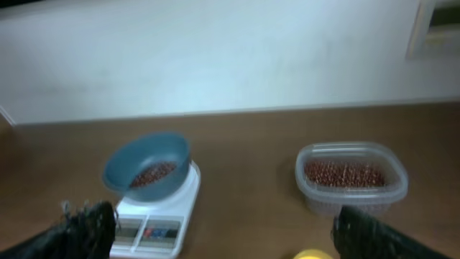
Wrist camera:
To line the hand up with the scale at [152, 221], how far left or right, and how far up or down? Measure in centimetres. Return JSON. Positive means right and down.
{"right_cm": -13.7, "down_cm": 25.3}
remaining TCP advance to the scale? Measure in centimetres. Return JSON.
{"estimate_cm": 23.7}
